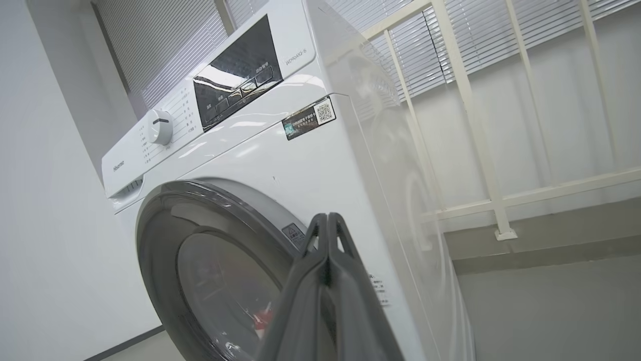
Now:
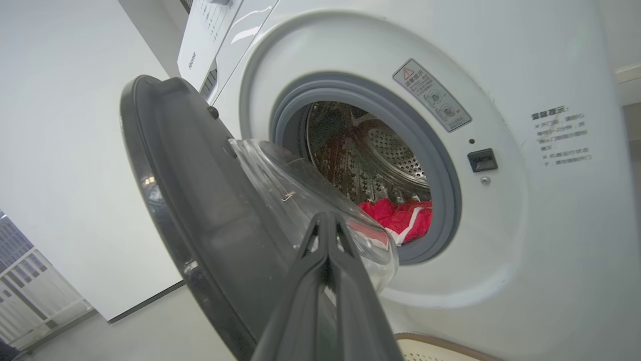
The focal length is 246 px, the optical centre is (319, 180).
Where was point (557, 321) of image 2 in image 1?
out of view
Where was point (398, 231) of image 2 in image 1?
hidden
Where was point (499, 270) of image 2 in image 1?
out of view
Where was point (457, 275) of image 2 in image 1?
out of view
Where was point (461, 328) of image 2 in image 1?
out of view
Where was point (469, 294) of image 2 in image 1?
out of view
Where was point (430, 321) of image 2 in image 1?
out of view
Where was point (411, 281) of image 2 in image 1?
out of view
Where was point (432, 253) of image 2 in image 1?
out of view
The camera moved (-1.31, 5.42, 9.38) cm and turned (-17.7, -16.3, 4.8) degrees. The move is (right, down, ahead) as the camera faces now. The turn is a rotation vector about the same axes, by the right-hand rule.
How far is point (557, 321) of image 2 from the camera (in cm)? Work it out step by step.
Same point in image 1: out of view, so can't triangulate
Depth ~ 25.1 cm
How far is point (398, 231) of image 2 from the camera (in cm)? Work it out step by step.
Same point in image 1: hidden, so can't triangulate
Depth ~ 43.8 cm
